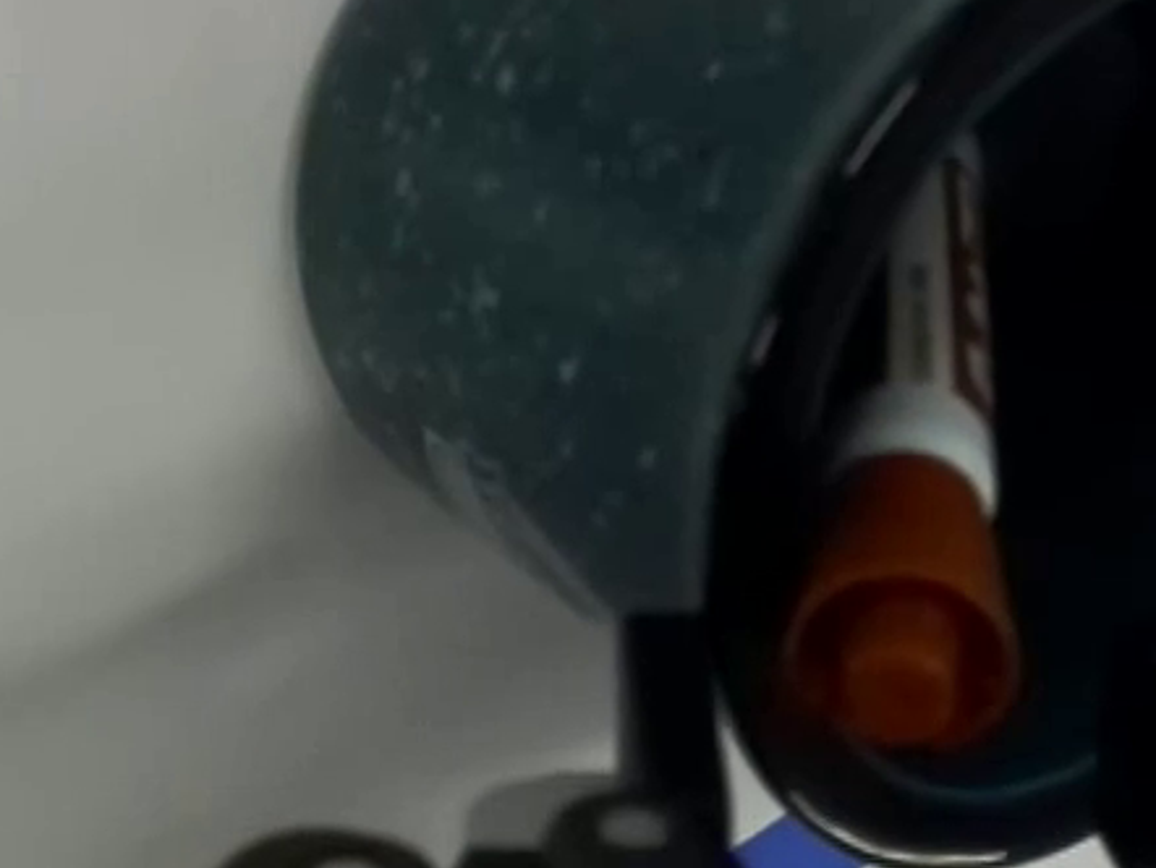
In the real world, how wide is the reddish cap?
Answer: 1.7 cm
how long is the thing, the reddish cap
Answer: 2.6 cm
